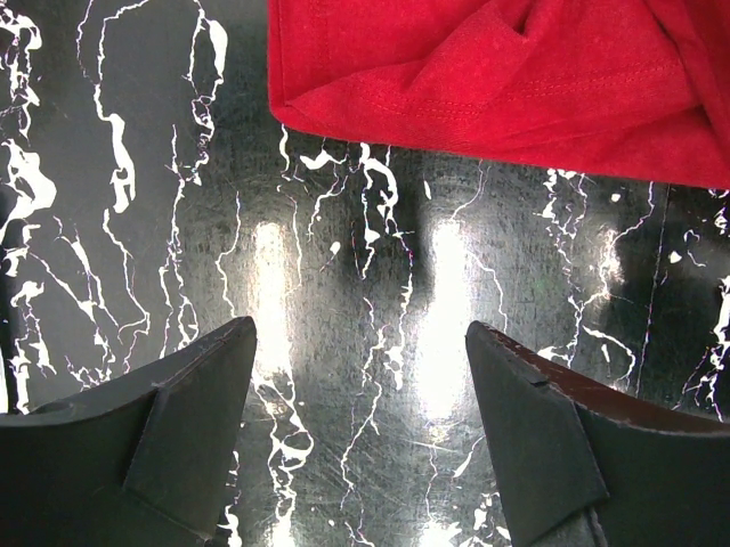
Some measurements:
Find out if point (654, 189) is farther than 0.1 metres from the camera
Yes.
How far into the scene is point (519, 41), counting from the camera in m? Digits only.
0.184
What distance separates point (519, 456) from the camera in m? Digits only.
0.103
